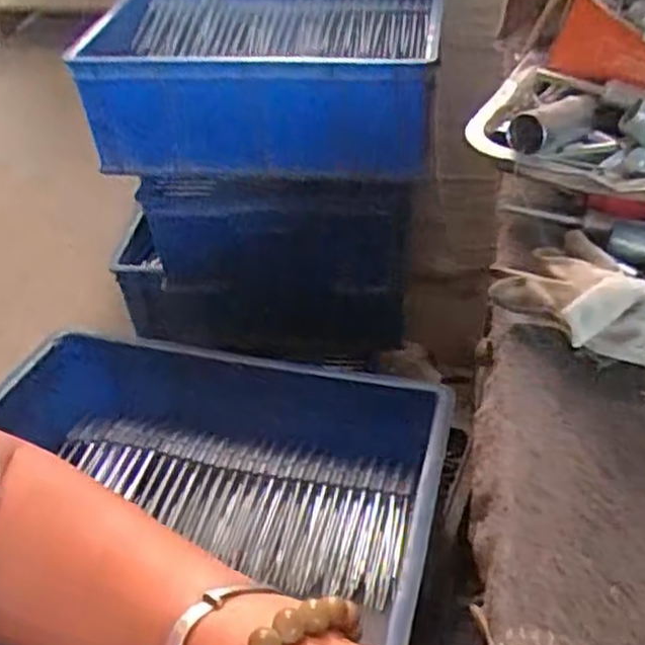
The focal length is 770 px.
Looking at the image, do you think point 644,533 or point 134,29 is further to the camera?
point 134,29

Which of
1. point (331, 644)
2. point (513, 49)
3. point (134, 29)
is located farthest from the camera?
point (134, 29)

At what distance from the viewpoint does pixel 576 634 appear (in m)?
0.327

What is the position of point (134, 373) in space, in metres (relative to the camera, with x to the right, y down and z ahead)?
(-0.186, 0.050, 0.760)

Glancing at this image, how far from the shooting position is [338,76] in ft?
2.735

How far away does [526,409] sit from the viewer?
420mm

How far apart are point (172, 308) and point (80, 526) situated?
71.9cm

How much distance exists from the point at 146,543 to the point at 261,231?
641 mm

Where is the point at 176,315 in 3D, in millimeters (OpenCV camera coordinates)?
(-203, -10, 1069)

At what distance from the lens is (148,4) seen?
3.283ft

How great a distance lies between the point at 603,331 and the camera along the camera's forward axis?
439mm

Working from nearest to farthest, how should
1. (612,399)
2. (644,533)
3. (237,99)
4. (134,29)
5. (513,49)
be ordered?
(644,533) → (612,399) → (513,49) → (237,99) → (134,29)

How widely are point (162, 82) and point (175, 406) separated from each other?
1.181 ft

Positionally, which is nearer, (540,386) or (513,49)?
(540,386)

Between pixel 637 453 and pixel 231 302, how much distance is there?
0.694 meters

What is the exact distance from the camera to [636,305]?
42.6 cm

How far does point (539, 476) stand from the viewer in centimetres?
38.3

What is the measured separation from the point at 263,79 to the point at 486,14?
0.397 metres

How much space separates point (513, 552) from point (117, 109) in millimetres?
664

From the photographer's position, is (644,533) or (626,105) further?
(626,105)

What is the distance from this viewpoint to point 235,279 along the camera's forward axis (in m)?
0.987

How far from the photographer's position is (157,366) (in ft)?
2.481

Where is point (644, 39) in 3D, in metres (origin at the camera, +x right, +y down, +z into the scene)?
(0.216, -0.190, 0.516)
